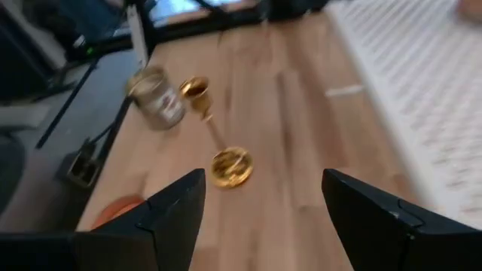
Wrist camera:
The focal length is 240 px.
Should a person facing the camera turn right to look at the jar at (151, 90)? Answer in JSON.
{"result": "yes"}
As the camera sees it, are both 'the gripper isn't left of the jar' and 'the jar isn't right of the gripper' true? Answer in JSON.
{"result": "yes"}
